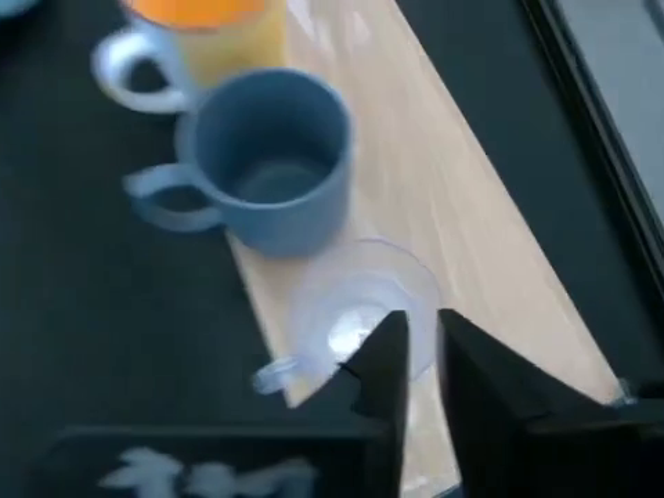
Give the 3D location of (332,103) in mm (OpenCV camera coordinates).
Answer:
(1, -80, 244)

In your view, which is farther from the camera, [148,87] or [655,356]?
[148,87]

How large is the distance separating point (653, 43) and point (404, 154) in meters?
1.72

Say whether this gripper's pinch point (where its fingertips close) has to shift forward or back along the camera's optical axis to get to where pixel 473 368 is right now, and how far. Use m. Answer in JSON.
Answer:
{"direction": "back", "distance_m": 0.036}

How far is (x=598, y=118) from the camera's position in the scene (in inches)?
15.34

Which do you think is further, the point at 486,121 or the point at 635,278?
the point at 486,121

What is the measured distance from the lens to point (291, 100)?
0.868 ft

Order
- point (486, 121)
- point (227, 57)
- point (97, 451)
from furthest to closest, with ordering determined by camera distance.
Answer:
point (486, 121) → point (227, 57) → point (97, 451)

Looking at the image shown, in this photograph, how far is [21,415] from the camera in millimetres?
318

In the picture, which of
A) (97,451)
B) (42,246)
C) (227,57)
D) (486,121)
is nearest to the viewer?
(97,451)

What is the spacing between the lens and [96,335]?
1.107 feet

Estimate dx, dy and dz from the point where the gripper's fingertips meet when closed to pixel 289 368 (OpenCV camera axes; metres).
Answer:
(-0.047, 0.056, 0.175)

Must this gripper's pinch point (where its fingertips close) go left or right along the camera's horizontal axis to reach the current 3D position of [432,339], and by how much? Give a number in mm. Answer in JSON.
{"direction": "right", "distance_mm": 44}

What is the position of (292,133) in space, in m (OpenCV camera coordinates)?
(-0.025, -0.075, 0.294)

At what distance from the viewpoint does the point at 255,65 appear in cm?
27.2

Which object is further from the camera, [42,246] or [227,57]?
[42,246]

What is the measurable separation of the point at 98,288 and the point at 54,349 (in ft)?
0.16

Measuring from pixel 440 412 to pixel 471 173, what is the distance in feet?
0.57

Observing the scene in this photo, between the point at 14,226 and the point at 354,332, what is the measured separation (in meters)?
0.28

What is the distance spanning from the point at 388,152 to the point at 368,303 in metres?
0.12

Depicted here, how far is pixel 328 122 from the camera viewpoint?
0.26 m

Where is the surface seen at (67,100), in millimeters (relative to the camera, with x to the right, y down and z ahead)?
(-231, -131, 413)

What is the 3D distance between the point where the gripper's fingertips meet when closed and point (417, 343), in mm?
185

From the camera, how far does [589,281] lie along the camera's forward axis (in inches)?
13.62

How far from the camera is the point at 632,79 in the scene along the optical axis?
141.4 cm

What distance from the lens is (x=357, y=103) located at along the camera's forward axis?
0.35 metres

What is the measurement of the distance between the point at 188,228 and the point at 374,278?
0.16 meters
